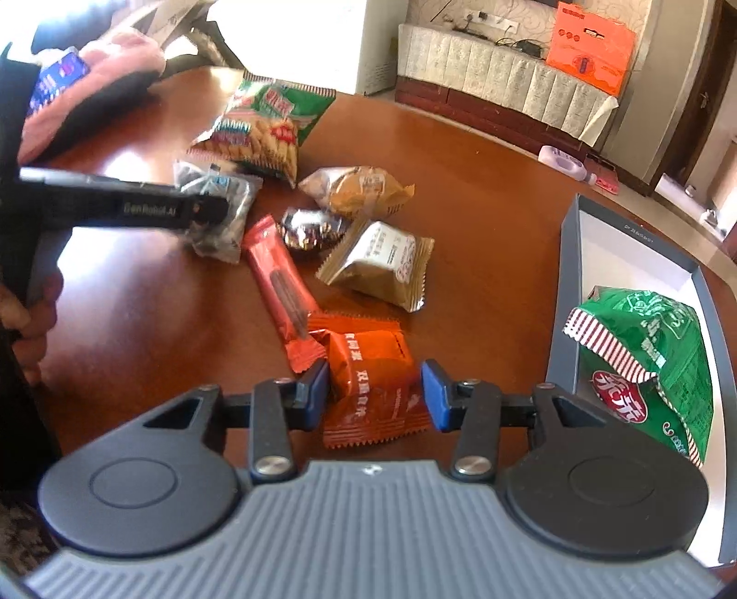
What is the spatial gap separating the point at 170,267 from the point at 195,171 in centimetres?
7.3

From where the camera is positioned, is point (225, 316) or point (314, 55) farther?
point (314, 55)

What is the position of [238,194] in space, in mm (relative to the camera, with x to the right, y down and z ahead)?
(-100, -64, 229)

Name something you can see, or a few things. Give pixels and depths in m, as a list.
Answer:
- brown nut bag (359, 189): 0.230 m
- green snack bag (645, 360): 0.121 m
- grey box (569, 277): 0.218 m
- green cracker bag (267, 125): 0.268 m
- orange snack packet (369, 369): 0.121 m
- gold-wrapped cake (383, 267): 0.196 m

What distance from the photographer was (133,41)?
1.287 feet

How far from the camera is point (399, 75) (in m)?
1.783

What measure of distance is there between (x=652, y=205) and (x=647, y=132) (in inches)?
18.57

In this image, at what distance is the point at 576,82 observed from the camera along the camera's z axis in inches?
49.11

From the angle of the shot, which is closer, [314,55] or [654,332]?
[654,332]

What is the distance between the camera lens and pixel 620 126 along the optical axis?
151.7cm

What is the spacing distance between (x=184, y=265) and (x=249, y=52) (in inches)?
93.93

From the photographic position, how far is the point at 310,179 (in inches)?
10.50

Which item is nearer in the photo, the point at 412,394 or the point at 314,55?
the point at 412,394

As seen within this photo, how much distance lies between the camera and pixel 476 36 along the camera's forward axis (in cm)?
169.9

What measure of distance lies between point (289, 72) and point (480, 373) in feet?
7.393

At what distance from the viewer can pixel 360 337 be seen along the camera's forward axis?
13.2 centimetres

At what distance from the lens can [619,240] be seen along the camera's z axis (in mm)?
277

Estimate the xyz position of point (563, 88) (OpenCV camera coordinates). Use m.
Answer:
(0.938, -0.970, 1.310)
